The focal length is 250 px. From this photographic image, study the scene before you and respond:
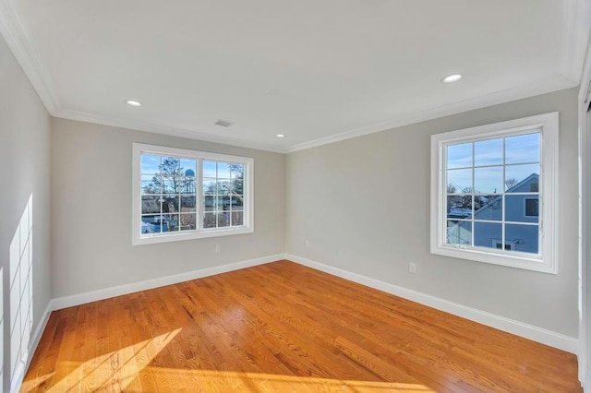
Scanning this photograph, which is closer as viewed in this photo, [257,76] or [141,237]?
[257,76]

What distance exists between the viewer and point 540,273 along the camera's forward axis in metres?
2.39

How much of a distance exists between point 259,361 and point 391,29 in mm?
2661

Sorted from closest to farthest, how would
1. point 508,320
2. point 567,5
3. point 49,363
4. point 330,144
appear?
point 567,5, point 49,363, point 508,320, point 330,144

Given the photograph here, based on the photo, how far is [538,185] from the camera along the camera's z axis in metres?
2.43

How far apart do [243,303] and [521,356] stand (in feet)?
9.25

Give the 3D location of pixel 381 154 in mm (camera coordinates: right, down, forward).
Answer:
(1257, -612, 3664)

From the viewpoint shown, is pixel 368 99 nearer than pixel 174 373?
No

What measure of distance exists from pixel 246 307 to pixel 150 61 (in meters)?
2.74

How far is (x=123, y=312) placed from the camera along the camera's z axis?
117 inches

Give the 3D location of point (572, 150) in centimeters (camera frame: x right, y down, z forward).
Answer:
(243, -40, 220)

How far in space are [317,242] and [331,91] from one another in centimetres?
290

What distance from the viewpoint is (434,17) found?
4.90 ft

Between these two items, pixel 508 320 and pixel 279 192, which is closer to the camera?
pixel 508 320

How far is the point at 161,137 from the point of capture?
382 centimetres

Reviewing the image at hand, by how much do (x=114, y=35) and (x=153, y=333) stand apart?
8.54ft

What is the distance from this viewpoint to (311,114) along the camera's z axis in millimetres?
3234

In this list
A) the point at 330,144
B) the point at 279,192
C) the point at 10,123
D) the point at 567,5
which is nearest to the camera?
the point at 567,5

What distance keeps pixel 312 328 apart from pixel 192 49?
2740 millimetres

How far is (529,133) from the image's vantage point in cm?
252

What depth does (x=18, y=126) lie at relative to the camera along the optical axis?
1843 millimetres

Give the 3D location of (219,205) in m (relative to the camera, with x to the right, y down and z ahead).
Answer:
(-1.39, 0.16, 4.59)

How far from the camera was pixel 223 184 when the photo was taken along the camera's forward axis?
15.2 feet
